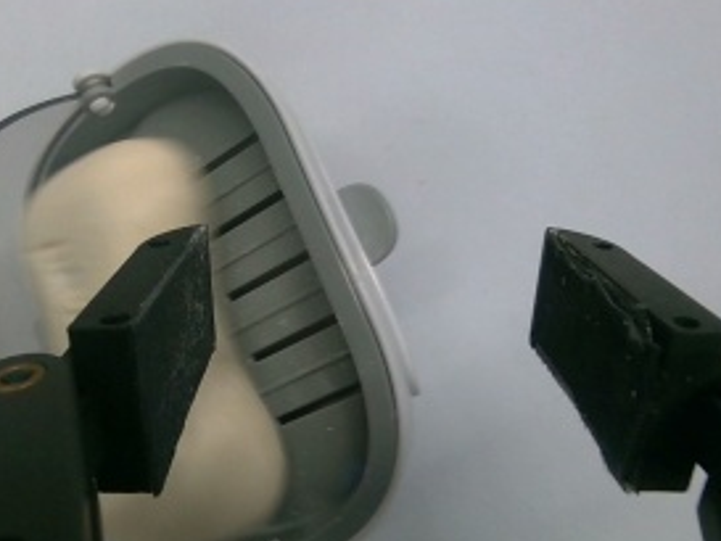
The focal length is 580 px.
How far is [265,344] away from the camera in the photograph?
0.469 feet

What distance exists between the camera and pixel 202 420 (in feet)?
0.349

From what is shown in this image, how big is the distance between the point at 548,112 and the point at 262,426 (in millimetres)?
146

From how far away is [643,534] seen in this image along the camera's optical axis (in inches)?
6.79

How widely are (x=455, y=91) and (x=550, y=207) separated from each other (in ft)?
0.170

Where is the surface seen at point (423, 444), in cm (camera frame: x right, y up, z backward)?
(1.9, -5.3, -17.3)

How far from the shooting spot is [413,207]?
0.624 ft

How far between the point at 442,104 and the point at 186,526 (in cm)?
15.3

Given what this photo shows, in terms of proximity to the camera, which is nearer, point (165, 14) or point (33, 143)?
point (33, 143)

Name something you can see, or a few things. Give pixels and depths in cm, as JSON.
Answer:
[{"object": "grey container", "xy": [334, 310], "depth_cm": 14.1}]

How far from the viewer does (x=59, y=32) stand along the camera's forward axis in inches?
7.61

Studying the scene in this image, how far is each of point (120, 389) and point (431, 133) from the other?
149mm

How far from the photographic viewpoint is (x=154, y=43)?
0.641 ft

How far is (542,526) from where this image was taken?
0.170 meters

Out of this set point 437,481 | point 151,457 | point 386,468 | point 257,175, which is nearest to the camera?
point 151,457

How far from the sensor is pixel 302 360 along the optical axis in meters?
0.141

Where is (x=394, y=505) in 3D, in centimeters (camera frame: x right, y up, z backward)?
(1.0, -6.9, -16.8)

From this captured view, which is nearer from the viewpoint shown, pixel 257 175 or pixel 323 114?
pixel 257 175
